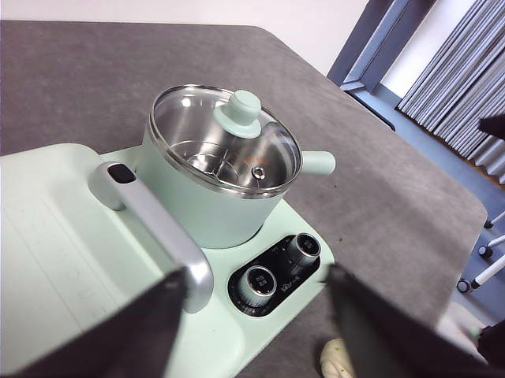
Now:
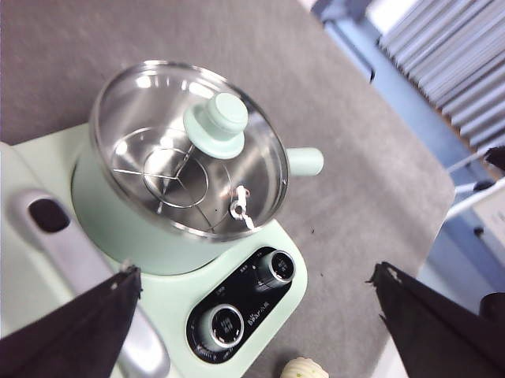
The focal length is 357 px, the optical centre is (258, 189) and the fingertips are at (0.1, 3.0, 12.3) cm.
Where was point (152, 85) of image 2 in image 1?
[191, 105]
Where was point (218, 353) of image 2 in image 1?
[256, 308]
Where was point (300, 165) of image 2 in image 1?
[313, 164]
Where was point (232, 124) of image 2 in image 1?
[249, 108]
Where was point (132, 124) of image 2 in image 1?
[179, 137]
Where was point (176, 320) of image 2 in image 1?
[219, 281]
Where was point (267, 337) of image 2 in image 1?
[300, 303]
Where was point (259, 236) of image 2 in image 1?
[285, 224]
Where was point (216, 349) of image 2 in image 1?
[254, 304]
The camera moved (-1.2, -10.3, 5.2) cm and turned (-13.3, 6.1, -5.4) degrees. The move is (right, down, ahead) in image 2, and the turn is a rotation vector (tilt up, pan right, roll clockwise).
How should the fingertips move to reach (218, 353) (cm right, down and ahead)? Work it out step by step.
In image 1: (256, 308)
Lens distortion: small
With the camera's turn undone = (256, 308) rotated by (13.3, -6.1, 5.4) degrees = (212, 219)
Shift in y = 219 − 353 = -134 px
Pixels from centre = 219 − 189 = 30 px
Depth = (focal length × move down − pixels from centre × move ahead) / shift = (357 × (-10.3) − 30 × 5.2) / (-134) = (-3677.1 − 156) / (-134) = -3833.1 / (-134) = 28.6 cm
Right of the camera = (x − centre x) × depth / focal length = (218 − 258) × 28.6 / 357 = -3.2 cm
Down from the camera = (y − centre y) × depth / focal length = (353 − 189) × 28.6 / 357 = 13.1 cm
Offset = (right, down, depth) − fingertips = (-3.2, 13.1, 28.6) − (0.1, 3.0, 12.3) = (-3.3, 10.1, 16.3) cm
Between the fingers? no
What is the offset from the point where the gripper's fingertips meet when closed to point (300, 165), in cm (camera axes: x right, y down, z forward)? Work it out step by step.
In image 1: (313, 164)
Lens distortion: small
With the camera's turn undone = (313, 164) rotated by (13.3, -6.1, 5.4) degrees = (282, 82)
Shift in y = 82 − 165 = -83 px
Pixels from centre = 82 − 189 = -107 px
Depth = (focal length × move down − pixels from centre × move ahead) / shift = (357 × (-10.3) − (-107) × 5.2) / (-83) = (-3677.1 − (-556.4)) / (-83) = -3120.7 / (-83) = 37.6 cm
Right of the camera = (x − centre x) × depth / focal length = (300 − 258) × 37.6 / 357 = 4.4 cm
Down from the camera = (y − centre y) × depth / focal length = (165 − 189) × 37.6 / 357 = -2.5 cm
Offset = (right, down, depth) − fingertips = (4.4, -2.5, 37.6) − (0.1, 3.0, 12.3) = (4.3, -5.5, 25.3) cm
Between the fingers? no
